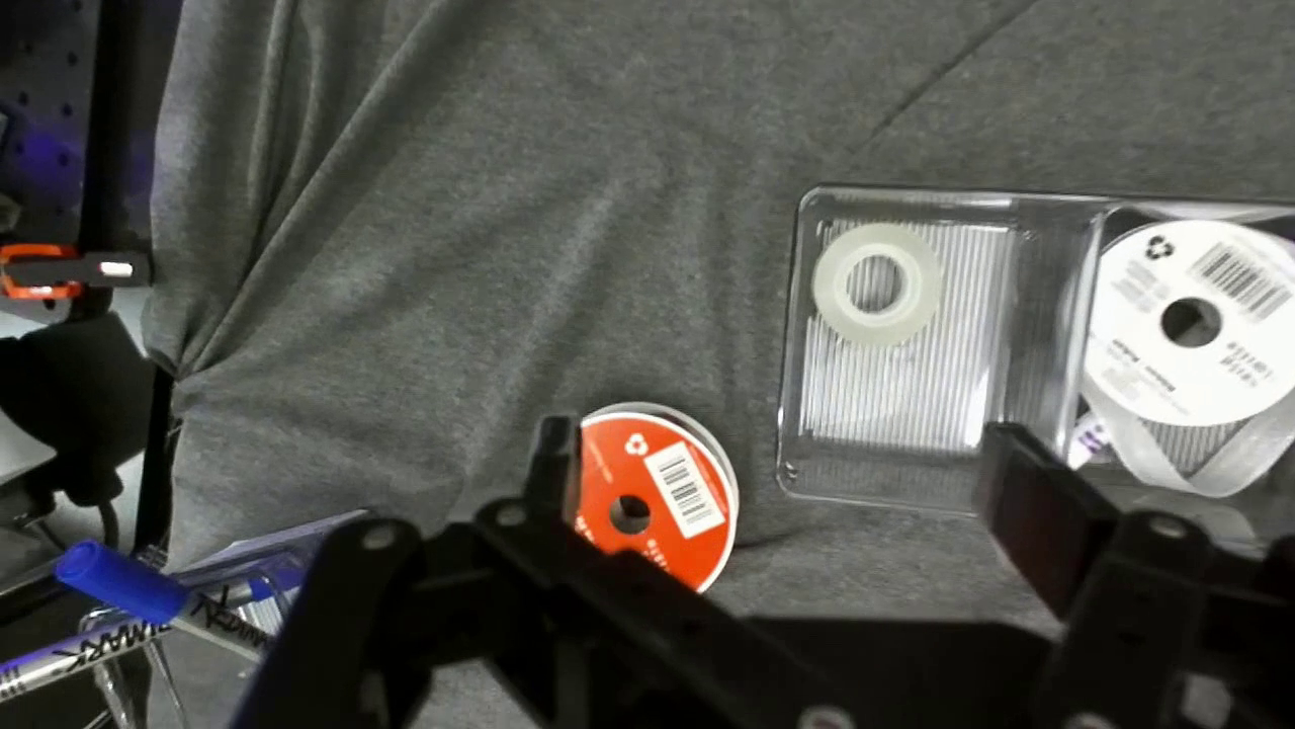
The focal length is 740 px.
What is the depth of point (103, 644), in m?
0.323
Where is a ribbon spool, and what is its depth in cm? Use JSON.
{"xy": [1164, 375], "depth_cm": 32.3}
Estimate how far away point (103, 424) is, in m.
0.430
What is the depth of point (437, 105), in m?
0.361
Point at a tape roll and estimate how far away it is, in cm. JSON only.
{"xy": [876, 330], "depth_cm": 34.7}
